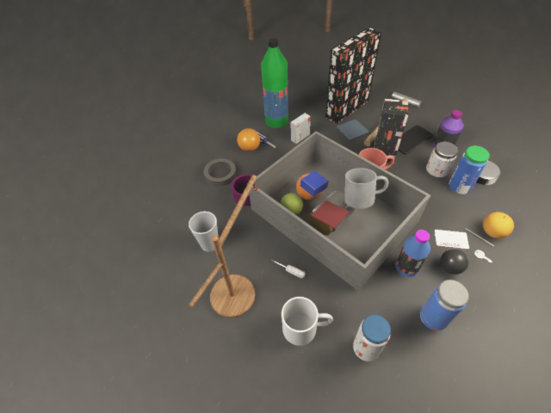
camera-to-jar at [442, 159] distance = 1.11 m
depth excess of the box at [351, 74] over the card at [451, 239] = 0.21 m
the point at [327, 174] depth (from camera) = 1.19 m
